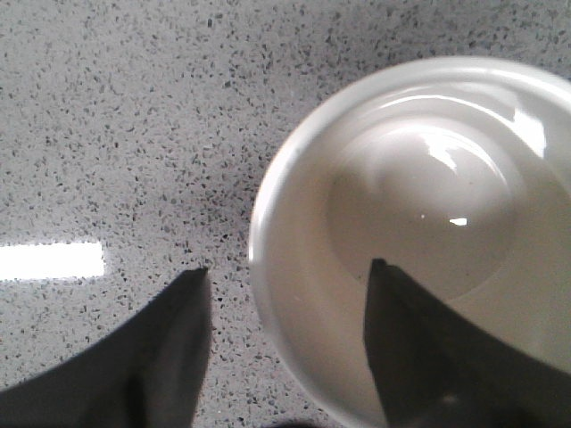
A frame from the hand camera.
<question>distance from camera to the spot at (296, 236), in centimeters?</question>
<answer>The camera is 16.6 centimeters from the spot at (296, 236).</answer>
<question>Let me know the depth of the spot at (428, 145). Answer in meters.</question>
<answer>Maybe 0.181 meters.</answer>
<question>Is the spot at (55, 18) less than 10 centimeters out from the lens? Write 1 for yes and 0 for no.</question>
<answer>0</answer>
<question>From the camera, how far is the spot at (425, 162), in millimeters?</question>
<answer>Maybe 182 millimeters.</answer>
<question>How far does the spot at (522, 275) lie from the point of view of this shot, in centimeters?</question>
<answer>17.7 centimeters, roughly.</answer>
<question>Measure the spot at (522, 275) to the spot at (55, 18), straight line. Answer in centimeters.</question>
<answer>About 24.0 centimeters.</answer>
